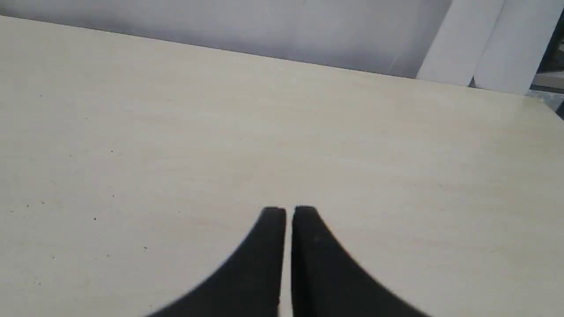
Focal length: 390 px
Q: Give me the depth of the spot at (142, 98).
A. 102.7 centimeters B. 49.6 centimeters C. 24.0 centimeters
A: B. 49.6 centimeters
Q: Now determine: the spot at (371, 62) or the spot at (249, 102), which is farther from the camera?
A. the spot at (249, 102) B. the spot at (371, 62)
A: B. the spot at (371, 62)
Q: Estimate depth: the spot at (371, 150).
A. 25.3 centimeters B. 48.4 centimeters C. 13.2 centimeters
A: B. 48.4 centimeters
